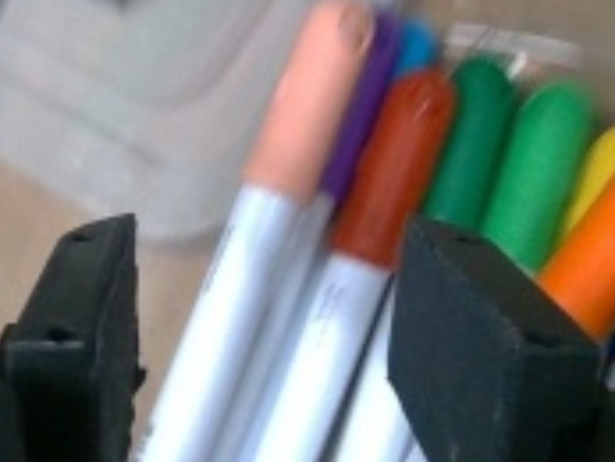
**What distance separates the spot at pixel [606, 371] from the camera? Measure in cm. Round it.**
18 cm

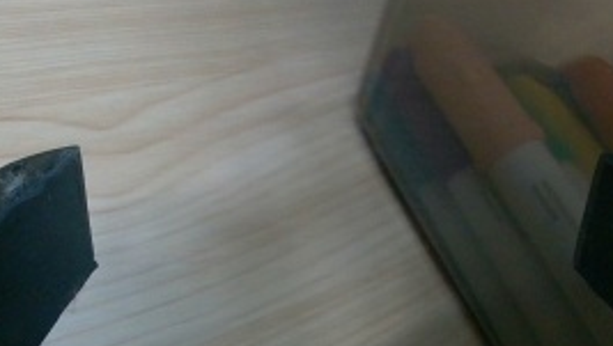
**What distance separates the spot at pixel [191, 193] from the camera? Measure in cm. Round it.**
15 cm

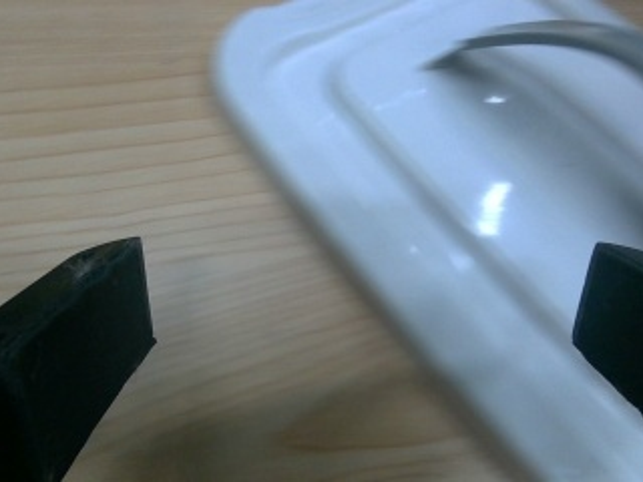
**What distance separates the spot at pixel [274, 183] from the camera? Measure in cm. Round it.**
15 cm

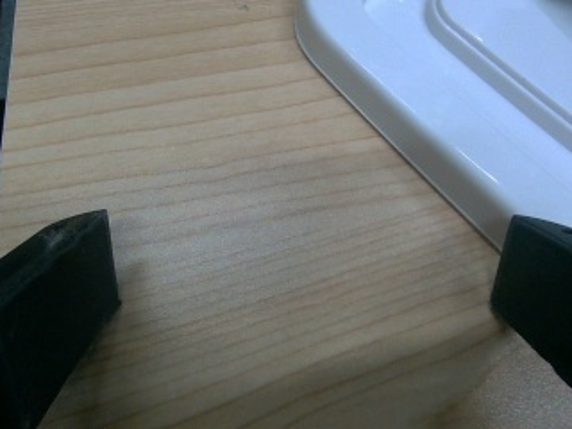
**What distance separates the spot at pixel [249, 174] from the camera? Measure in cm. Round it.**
11 cm

